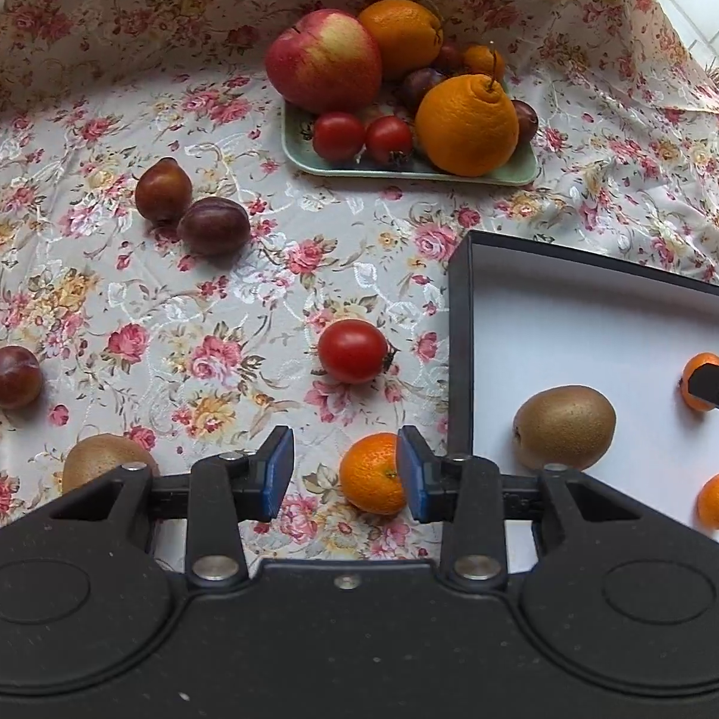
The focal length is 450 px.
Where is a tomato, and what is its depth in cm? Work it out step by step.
Position in the image: (352, 351)
Endpoints: (317, 352), (389, 352)
Size in the image = 389 - 317 = 72 px
Real size ≈ 3.6 cm
Distance = focal length × real size / size in the image = 450 × 3.6 / 72 = 22.5 cm
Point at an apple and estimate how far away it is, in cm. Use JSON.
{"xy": [324, 61], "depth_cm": 23.0}
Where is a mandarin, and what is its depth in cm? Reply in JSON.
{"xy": [373, 473], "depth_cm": 20.0}
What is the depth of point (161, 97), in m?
0.28
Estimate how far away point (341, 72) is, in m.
0.24
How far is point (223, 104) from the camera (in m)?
0.29
